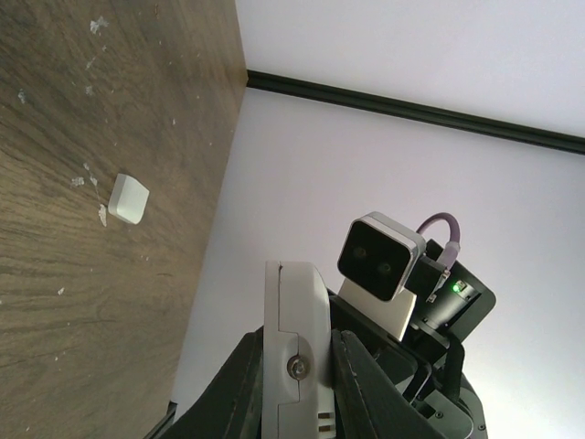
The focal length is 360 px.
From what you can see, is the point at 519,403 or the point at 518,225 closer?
the point at 519,403

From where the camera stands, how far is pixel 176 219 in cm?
50.8

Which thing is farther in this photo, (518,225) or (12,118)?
(518,225)

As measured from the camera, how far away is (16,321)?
0.755ft

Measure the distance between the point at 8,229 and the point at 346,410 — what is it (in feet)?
0.762

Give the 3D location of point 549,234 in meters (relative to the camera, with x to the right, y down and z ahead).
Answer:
(0.581, 0.027, 0.811)

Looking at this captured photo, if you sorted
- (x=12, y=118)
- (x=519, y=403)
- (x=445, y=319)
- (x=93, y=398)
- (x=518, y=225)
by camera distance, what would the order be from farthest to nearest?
(x=518, y=225), (x=519, y=403), (x=93, y=398), (x=445, y=319), (x=12, y=118)

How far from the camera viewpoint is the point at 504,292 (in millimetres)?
780

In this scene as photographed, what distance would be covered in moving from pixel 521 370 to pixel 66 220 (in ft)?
2.836

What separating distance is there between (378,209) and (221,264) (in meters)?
0.366

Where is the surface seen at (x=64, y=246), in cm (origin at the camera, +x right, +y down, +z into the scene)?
(-17.3, 1.8, 26.5)

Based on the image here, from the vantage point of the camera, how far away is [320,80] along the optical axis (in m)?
0.824

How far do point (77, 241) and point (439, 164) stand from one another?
0.767m

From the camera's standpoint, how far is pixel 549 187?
834 mm

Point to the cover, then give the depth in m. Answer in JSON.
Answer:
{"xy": [128, 198], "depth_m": 0.329}

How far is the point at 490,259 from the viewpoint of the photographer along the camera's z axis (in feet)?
2.605

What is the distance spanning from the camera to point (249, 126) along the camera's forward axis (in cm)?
82.9

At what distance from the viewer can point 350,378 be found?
0.068 metres
